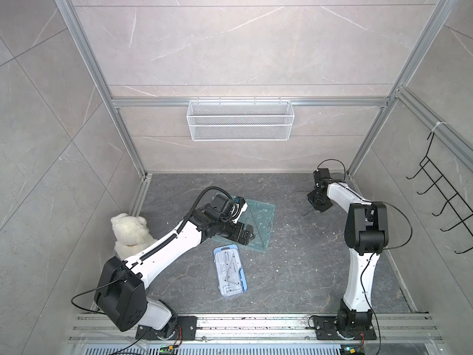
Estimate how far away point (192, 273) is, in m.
0.881
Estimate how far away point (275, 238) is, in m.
0.973
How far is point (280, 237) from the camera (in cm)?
98.2
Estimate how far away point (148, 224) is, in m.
1.032
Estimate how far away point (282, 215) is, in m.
1.053
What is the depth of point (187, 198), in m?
1.116
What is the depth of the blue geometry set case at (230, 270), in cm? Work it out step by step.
Actual size: about 20.1 cm
Edges: (227, 245), (234, 295)
Size in pixels = sqrt((234 - 227)^2 + (295 - 245)^2) = 50 px
Focal length: about 220 px
Depth = focal length * actual size / size in pixels = 220 * 20.1 / 50 = 88.4 cm
